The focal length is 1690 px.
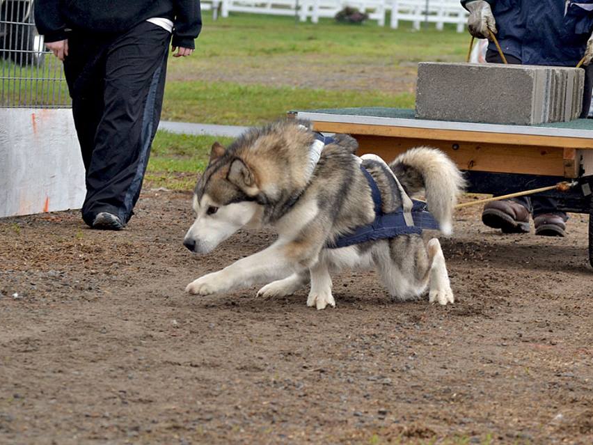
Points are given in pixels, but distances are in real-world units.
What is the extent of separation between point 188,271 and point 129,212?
2102mm

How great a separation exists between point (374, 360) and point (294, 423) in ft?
4.57

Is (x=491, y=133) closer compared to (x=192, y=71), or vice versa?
(x=491, y=133)

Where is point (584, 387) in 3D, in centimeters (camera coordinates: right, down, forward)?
(112, 64, 659)

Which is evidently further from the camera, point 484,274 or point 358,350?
point 484,274

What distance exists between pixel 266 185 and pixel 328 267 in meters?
0.82

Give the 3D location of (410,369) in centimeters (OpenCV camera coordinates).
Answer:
(45, 58, 672)

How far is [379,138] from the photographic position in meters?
10.5

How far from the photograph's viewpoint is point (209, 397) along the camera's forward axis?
5.82 meters

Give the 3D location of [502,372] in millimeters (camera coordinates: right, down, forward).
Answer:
(831, 607, 6818)

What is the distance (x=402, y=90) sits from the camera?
30.3m

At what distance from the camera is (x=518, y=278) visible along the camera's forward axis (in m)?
10.2

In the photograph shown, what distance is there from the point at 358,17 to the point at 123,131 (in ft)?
165

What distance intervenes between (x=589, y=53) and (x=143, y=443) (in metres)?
7.04

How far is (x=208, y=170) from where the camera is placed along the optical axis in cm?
797

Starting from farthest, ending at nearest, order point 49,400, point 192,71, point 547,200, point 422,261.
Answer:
point 192,71
point 547,200
point 422,261
point 49,400

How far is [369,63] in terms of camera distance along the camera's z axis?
38.9 m

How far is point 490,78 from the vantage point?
1005 cm

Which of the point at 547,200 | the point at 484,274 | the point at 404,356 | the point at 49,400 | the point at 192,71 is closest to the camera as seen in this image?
the point at 49,400

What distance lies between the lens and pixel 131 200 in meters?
11.5

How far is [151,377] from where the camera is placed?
608cm

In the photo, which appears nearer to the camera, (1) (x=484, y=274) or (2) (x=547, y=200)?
(1) (x=484, y=274)

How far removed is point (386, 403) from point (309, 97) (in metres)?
21.2
